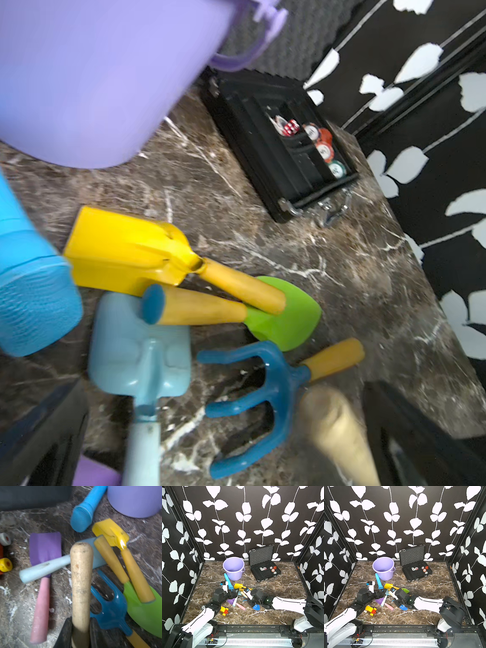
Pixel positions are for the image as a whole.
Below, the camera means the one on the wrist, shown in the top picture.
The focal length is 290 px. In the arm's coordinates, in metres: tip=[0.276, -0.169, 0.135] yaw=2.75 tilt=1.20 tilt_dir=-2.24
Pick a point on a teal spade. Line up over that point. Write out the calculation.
Teal spade: pixel (140, 359)
Where the gripper would land: (107, 425)
Gap right in the picture ~ 0.006 m
Gap up in the picture ~ 0.032 m
Picture right, in the arm's axes = (cos(yaw), sin(yaw)) = (cos(2.75), sin(2.75)) = (-0.924, 0.382)
Picture up, in the arm's axes = (-sin(yaw), cos(yaw)) = (-0.382, -0.924)
Move = gap right * picture right + gap up * picture up = 0.006 * (-0.924, 0.382) + 0.032 * (-0.382, -0.924) = (-0.018, -0.027) m
New position = tip + move = (0.276, -0.169) + (-0.018, -0.027) = (0.258, -0.196) m
Length of the move = sqrt((-0.018)**2 + (-0.027)**2) = 0.032 m
Lined up to begin with (within 0.02 m)? 0.032 >= 0.02, so no
